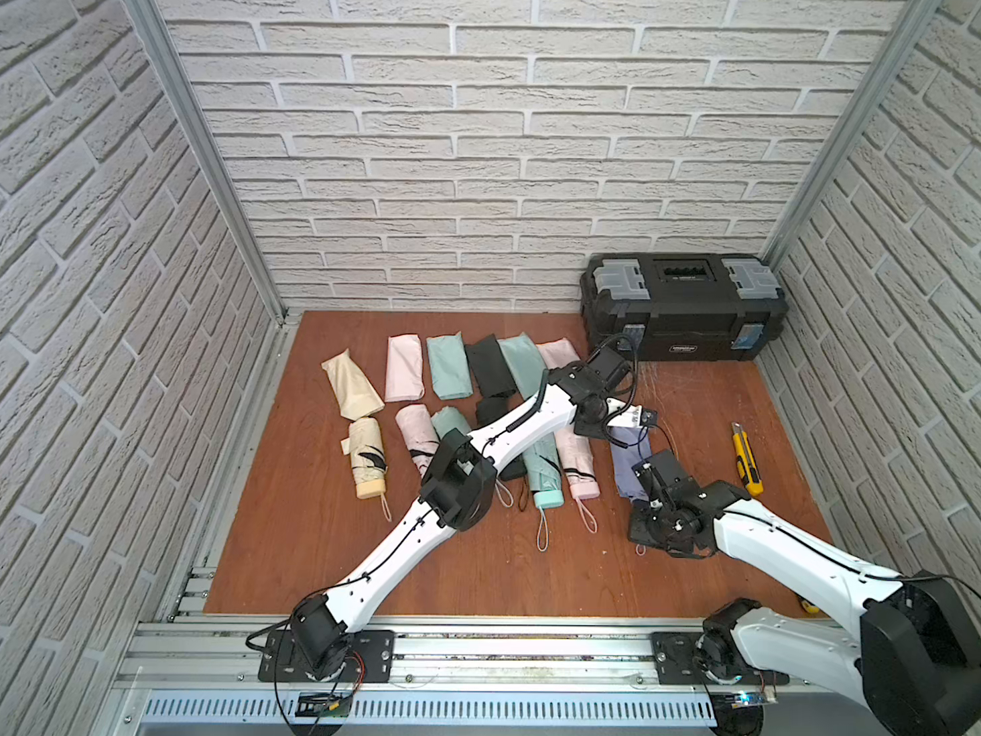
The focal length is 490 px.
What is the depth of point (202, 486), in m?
0.960
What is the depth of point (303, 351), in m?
1.157
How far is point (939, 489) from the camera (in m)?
0.722
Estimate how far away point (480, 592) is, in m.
0.822
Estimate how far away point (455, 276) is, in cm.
119.0
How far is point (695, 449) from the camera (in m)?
0.995
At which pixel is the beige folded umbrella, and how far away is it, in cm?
(363, 446), 94.7 cm
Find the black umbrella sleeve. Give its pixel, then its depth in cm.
(490, 372), 109.8 cm
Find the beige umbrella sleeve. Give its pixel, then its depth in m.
(355, 395), 1.040 m
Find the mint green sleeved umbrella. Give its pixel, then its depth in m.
(447, 362), 1.117 m
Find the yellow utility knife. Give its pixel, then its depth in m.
(746, 462), 0.956 m
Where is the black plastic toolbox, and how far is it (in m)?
(709, 306), 1.020 m
